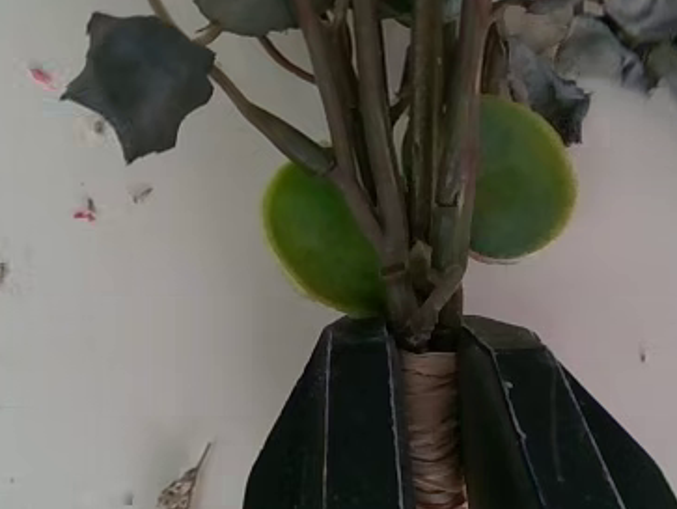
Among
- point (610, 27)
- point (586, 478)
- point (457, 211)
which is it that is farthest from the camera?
point (610, 27)

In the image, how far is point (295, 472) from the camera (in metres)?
0.069

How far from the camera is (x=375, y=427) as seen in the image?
70 millimetres

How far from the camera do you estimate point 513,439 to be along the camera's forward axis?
0.224 ft

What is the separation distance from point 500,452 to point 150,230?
8.6 cm

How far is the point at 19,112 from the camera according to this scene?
5.45 inches

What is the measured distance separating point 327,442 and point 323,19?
5.2 cm

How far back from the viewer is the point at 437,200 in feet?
0.298

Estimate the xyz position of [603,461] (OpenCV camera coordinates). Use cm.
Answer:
(2.5, 1.9, 6.7)

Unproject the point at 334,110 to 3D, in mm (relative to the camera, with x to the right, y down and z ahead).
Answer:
(0, -18, 92)

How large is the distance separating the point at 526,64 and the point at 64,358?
0.095 metres

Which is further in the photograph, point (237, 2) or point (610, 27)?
point (610, 27)

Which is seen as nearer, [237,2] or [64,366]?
[237,2]

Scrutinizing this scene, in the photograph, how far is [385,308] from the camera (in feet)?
0.312

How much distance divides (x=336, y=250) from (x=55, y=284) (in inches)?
2.60

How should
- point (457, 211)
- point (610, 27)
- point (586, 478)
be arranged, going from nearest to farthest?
point (586, 478) → point (457, 211) → point (610, 27)

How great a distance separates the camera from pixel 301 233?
0.310 ft

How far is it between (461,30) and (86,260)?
0.082m

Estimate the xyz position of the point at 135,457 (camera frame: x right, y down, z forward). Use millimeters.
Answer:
(-36, 36, 132)

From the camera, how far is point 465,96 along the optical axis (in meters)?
0.089

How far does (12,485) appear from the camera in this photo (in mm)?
131

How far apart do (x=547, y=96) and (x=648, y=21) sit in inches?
0.95
